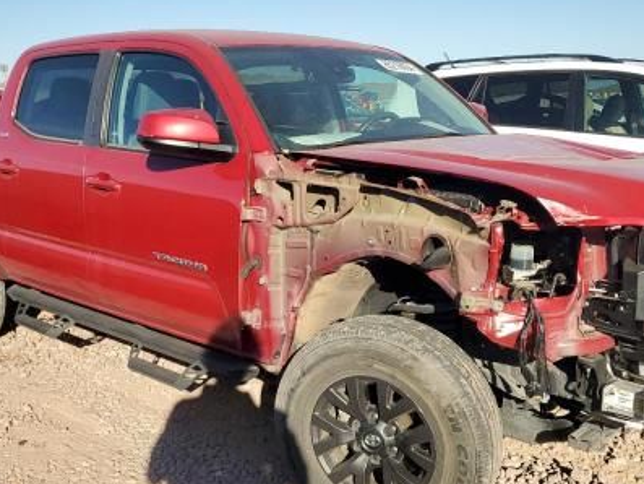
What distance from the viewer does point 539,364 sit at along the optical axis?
2775 mm

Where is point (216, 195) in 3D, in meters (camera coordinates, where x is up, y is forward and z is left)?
(0.20, 3.46, 0.46)

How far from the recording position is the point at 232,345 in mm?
3611

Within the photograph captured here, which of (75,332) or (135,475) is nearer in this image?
(135,475)

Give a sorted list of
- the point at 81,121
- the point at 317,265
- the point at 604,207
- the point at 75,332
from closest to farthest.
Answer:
the point at 604,207 < the point at 317,265 < the point at 81,121 < the point at 75,332

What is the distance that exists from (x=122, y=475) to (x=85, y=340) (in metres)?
1.90

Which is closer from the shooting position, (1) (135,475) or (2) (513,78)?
(1) (135,475)

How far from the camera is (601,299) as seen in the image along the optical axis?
2.88 m

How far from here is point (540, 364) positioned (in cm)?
277

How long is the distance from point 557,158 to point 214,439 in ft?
7.13

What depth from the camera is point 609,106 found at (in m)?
6.90

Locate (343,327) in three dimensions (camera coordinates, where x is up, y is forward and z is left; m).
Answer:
(-0.35, 3.17, -0.09)

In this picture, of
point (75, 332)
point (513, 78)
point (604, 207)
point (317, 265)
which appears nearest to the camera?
point (604, 207)

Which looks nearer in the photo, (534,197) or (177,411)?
(534,197)

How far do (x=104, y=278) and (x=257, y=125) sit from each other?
4.21 feet

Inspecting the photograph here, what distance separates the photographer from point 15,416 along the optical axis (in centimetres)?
430

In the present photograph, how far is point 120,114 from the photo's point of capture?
159 inches

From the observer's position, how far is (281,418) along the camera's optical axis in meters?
3.29

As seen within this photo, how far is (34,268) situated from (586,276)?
3.18 metres

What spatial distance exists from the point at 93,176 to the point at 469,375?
2213 millimetres

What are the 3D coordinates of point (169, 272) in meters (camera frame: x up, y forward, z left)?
(-0.14, 3.74, 0.73)

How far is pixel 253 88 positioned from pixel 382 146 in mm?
674

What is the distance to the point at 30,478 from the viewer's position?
3601mm
